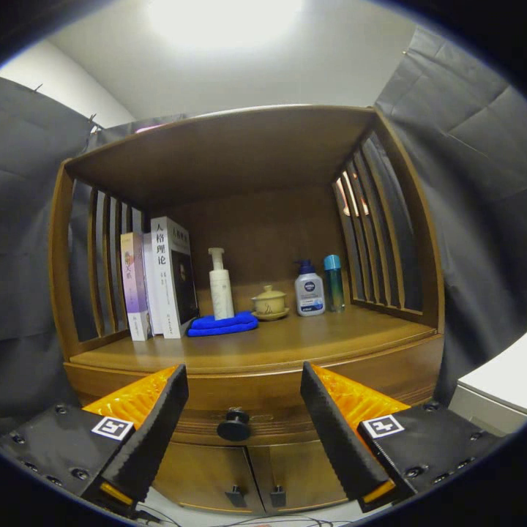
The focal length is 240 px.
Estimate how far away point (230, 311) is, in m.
0.490
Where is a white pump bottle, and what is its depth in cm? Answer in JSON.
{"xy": [221, 293], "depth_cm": 49.6}
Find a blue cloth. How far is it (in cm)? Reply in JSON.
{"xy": [204, 326], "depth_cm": 43.3}
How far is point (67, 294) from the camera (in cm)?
29.8
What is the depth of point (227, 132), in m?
0.328
